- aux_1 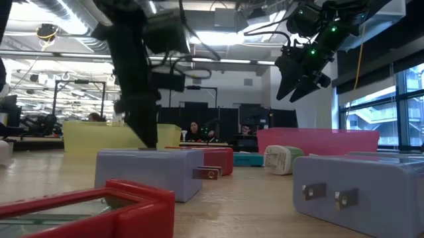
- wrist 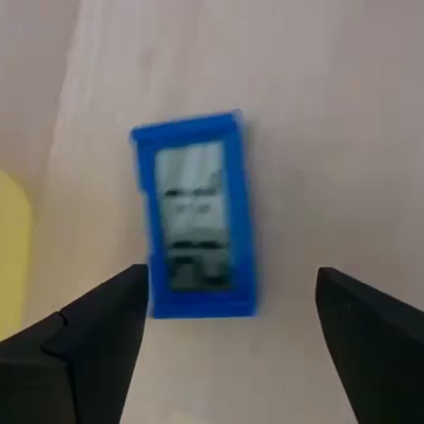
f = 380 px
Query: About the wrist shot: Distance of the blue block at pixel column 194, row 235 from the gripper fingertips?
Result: about 0.8 in
